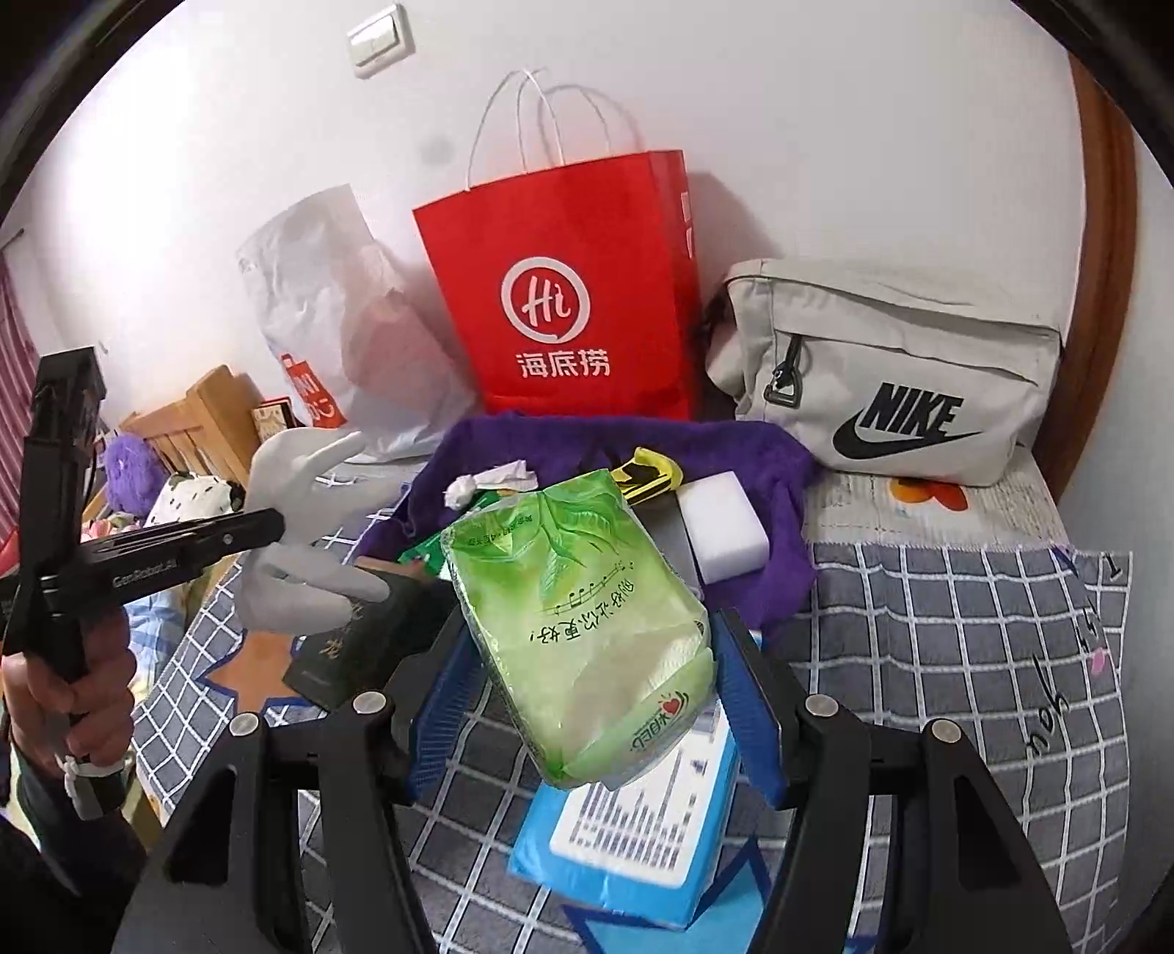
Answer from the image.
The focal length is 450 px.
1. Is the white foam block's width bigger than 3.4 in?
no
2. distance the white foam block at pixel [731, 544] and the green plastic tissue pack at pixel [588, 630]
8.5 in
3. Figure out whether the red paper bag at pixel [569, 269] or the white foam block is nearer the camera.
the white foam block
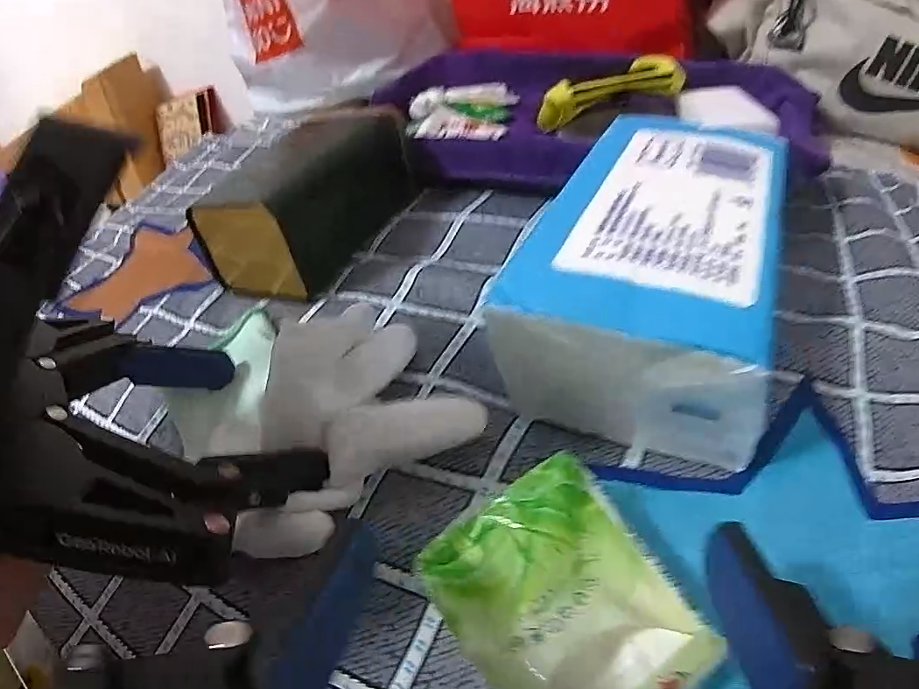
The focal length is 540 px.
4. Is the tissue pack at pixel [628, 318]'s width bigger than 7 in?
no
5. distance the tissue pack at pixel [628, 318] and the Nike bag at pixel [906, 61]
15.1 in
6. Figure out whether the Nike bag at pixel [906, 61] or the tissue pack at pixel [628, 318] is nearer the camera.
the tissue pack
